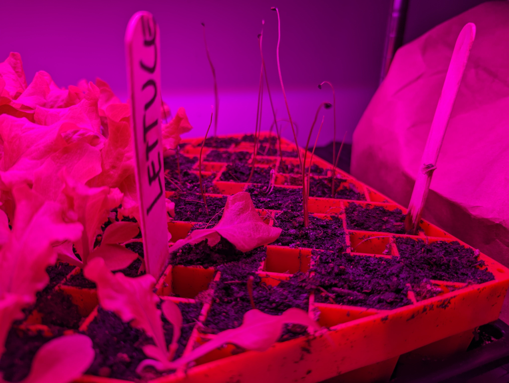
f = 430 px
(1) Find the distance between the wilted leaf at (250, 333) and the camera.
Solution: 16.9 cm
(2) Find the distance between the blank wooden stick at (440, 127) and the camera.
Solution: 25.1 cm
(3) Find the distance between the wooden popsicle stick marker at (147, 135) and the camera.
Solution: 18.7 cm
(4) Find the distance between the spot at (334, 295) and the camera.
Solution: 21.9 cm
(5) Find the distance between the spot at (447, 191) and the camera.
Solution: 31.7 cm
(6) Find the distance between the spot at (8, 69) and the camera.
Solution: 30.7 cm
